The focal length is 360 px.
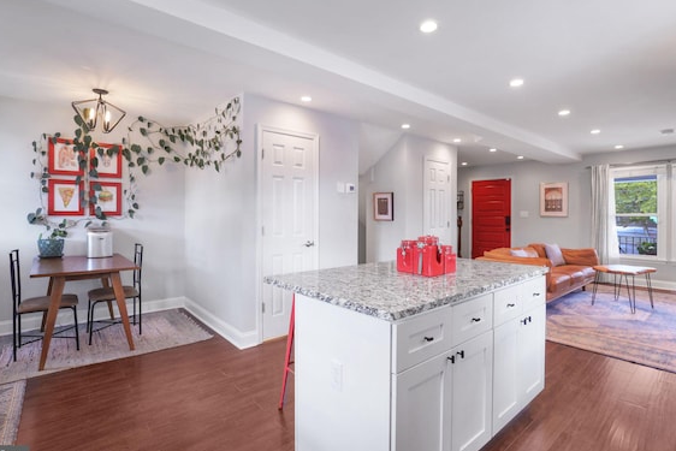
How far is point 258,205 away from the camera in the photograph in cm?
343

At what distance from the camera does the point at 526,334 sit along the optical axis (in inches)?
87.8

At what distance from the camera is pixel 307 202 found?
12.6 ft

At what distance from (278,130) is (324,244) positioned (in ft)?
4.35

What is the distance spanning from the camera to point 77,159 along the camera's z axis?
3.89 m

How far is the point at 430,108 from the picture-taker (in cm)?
346

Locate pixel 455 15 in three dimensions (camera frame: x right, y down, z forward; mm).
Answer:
(688, -1241, 2077)

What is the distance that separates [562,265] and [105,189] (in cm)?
679

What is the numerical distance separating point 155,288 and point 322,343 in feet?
11.8

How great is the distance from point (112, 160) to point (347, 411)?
4.04 m

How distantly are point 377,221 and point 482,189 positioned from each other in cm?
396

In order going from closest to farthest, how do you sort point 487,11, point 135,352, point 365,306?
point 365,306 < point 487,11 < point 135,352

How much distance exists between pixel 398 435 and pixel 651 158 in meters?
7.25

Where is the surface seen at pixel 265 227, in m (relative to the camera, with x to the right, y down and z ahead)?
(-0.72, 0.02, 3.50)

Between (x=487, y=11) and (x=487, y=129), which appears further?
(x=487, y=129)

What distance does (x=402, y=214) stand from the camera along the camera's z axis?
526 cm

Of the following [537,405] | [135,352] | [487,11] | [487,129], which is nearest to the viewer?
[487,11]

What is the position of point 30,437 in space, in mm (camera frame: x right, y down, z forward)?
(-1751, 1203, 2023)

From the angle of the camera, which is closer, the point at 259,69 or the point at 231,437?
the point at 231,437

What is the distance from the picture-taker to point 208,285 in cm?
401

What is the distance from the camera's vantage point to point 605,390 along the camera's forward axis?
268 centimetres

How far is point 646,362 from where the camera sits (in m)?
3.16

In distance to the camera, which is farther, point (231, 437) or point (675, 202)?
point (675, 202)
